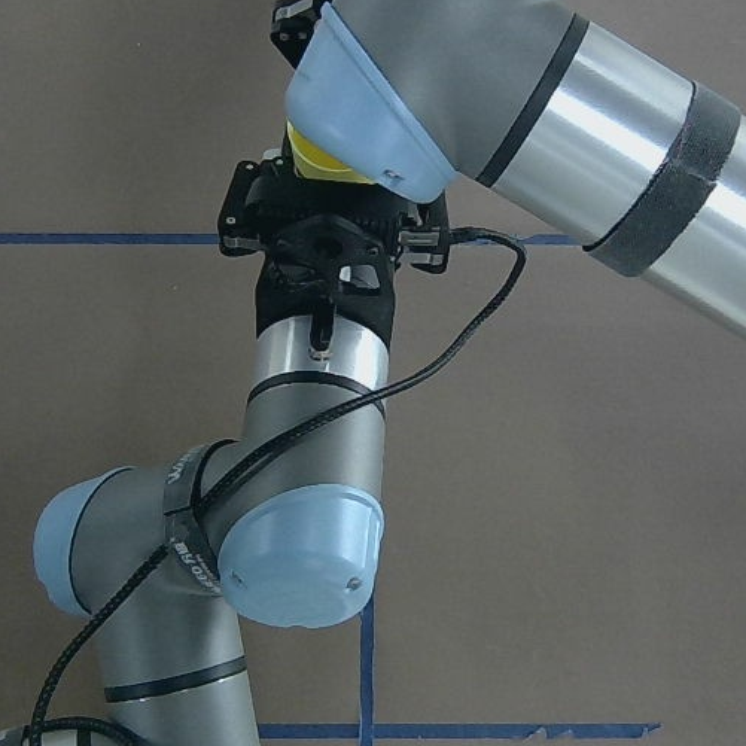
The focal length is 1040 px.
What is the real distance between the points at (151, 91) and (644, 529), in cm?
57.8
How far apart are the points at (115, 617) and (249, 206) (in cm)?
25.3
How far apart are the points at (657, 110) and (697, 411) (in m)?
0.51
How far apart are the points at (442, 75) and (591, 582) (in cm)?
51.2
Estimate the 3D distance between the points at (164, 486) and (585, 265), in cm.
48.0
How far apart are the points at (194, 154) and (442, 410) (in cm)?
32.3
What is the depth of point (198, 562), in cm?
52.0
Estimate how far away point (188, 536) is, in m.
0.52
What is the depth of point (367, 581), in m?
0.50
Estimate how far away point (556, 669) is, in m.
0.77
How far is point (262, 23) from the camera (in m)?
0.98
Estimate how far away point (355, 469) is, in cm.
51.1
